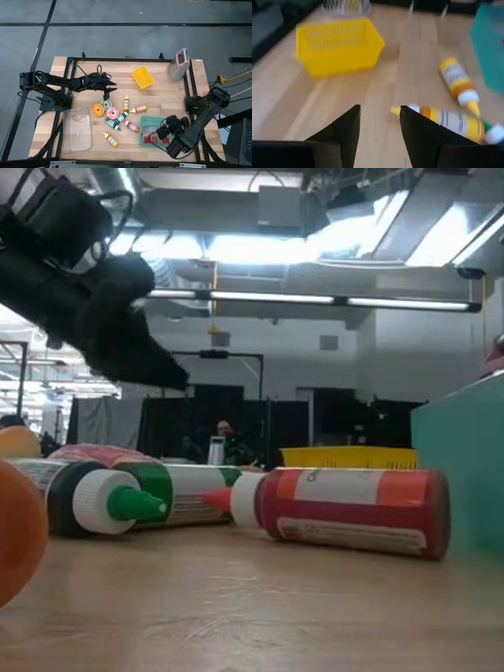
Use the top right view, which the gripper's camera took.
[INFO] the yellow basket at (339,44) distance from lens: 34.7 centimetres
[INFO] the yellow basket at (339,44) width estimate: 15.3 centimetres
